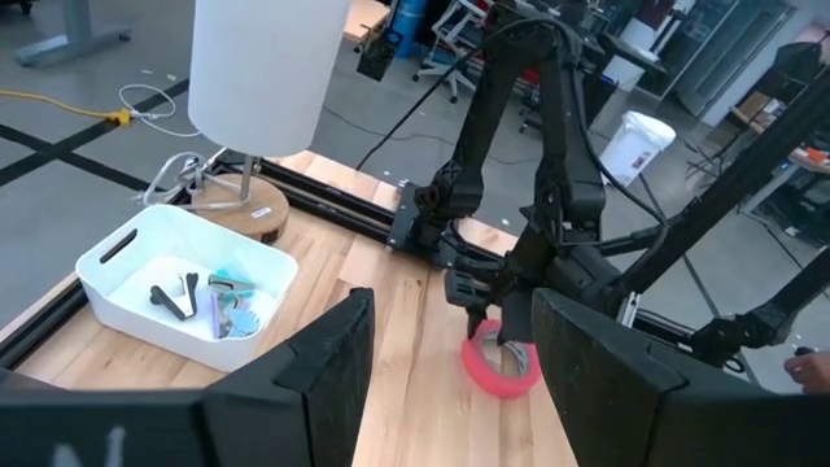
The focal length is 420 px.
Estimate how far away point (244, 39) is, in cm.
42.5
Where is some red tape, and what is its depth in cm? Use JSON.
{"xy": [506, 387], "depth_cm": 58.1}
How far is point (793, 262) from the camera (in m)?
4.096
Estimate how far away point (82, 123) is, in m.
1.909
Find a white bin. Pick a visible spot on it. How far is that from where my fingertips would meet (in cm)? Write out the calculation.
Where the fingertips would meet: pixel (457, 311), depth ≈ 11.0 cm
White bin: pixel (169, 244), depth ≈ 53.2 cm
Forward = object depth - fingertip depth = 53.2 - 11.0 = 42.2 cm
Right of the fingertips ≈ -32.8 cm
Down from the fingertips ≈ -1.0 cm
Distance = sqrt(forward^2 + right^2 + down^2) = sqrt(42.2^2 + (-32.8)^2 + (-1.0)^2) = 53.5 cm
